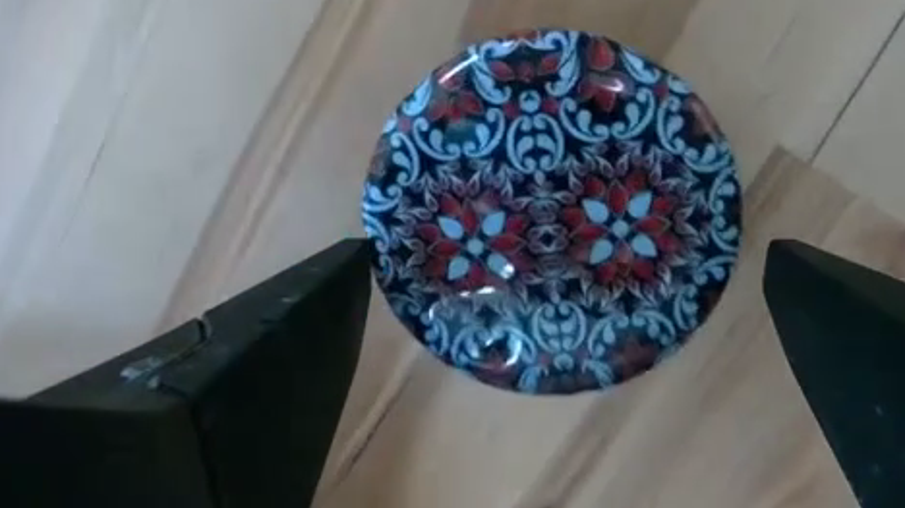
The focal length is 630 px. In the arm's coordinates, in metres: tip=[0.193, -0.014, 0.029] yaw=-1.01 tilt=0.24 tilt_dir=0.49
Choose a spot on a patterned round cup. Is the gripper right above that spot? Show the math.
Patterned round cup: pixel (552, 211)
Spot straight below the gripper: (569, 278)
Error right in the picture ≈ -0.004 m
Error up in the picture ≈ 0.013 m
Picture right, in the arm's axes = (cos(yaw), sin(yaw)) = (cos(-1.01), sin(-1.01)) = (0.532, -0.847)
Picture up, in the arm's axes = (-sin(yaw), cos(yaw)) = (0.847, 0.532)
Move = error right × picture right + error up × picture up = -0.004 × (0.532, -0.847) + 0.013 × (0.847, 0.532) = (0.009, 0.010) m
Goal = tip + move = (0.193, -0.014) + (0.009, 0.010) = (0.202, -0.004) m
Distance to move = √(0.009² + 0.010²) = 0.013 m
Lined up (within 0.02 m)? 0.013 < 0.02, so yes
